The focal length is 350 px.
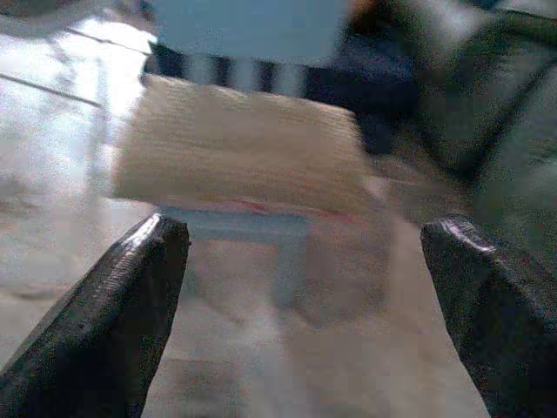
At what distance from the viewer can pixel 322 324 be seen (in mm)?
837

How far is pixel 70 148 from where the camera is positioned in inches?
41.38

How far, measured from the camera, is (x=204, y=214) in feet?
1.901

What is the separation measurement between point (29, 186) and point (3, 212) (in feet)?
0.306

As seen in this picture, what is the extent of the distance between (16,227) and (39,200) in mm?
88

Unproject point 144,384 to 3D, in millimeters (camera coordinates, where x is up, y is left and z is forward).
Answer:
(-37, 28, 73)

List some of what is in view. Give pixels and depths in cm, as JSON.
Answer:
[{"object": "pillow", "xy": [239, 149], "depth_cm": 55.4}]

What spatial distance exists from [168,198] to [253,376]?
1.537ft

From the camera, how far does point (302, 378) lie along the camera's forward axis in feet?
2.574

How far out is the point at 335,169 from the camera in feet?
1.845

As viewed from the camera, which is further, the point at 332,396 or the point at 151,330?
the point at 332,396

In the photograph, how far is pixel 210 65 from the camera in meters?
0.653

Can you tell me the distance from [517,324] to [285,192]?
478mm

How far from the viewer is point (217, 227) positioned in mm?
596

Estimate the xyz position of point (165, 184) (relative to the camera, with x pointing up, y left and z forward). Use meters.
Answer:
(0.033, 0.170, 0.524)

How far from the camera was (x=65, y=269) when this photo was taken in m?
0.824

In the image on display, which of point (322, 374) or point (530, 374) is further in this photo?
point (322, 374)

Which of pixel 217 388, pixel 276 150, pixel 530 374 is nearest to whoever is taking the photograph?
pixel 530 374
